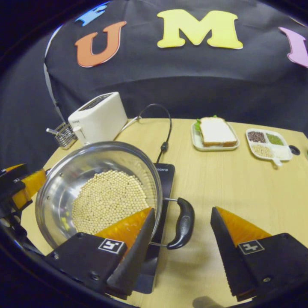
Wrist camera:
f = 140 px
<question>What's the straight distance from the point at column 248, row 86 over to the black induction cooktop near column 164, row 171? A rough figure will do.</question>
<answer>About 546 millimetres.</answer>
<question>Please report the distance between the lens and the black induction cooktop near column 164, row 171. A rough figure will do.</question>
<answer>About 299 millimetres.</answer>
<question>Checking: how far is the point at column 189, row 197 from my camera right now? A rough figure will do.</question>
<answer>About 297 millimetres.</answer>
<question>Looking at this photo, would you say the point at column 171, row 214 is nearer to the camera than the point at column 95, row 71? (yes/no)</question>
<answer>Yes.</answer>
<question>Range to the point at column 131, row 131? A rough figure will do.</question>
<answer>About 547 millimetres.</answer>
